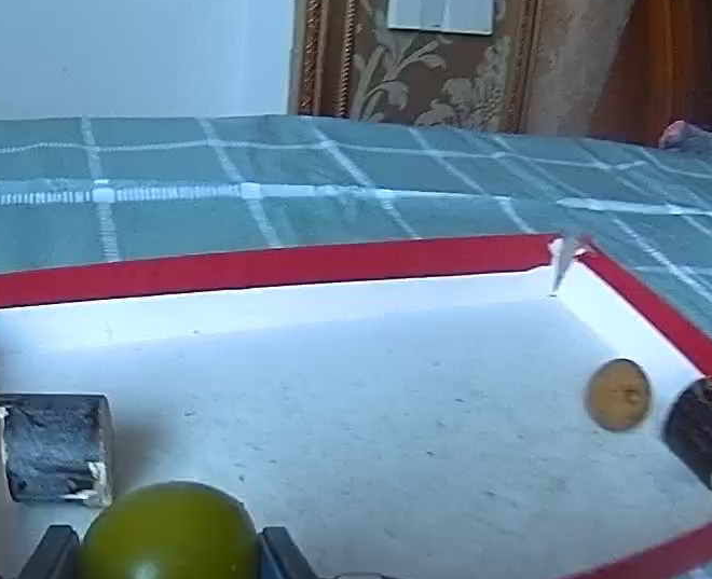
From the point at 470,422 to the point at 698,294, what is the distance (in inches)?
9.97

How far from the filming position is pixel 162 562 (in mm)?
123

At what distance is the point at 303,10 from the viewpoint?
2.779ft

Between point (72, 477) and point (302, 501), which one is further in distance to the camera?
point (302, 501)

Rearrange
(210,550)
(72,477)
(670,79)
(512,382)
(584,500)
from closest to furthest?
1. (210,550)
2. (72,477)
3. (584,500)
4. (512,382)
5. (670,79)

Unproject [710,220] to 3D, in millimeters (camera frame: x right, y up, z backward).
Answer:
(303, 61, -633)

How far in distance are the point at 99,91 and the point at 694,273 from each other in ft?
2.073

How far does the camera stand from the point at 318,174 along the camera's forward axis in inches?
21.92

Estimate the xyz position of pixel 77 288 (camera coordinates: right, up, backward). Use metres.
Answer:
(-0.110, 0.001, -0.306)

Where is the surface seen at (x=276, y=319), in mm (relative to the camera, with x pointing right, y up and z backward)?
(-35, -13, -350)

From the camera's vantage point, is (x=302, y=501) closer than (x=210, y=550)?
No

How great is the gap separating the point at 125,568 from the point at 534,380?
259 millimetres

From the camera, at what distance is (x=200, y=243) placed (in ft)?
1.411

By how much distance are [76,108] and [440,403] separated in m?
0.652

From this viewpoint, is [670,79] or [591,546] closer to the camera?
[591,546]

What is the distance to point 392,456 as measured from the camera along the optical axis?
0.948 ft

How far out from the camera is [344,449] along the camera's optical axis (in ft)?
0.939

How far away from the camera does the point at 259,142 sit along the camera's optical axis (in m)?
0.602

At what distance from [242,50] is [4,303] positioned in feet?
2.247

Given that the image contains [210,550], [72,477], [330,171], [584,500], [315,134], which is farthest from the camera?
[315,134]

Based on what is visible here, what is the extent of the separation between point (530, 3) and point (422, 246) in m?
0.808

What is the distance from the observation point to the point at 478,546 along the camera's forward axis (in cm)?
25.6

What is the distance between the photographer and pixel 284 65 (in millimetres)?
885
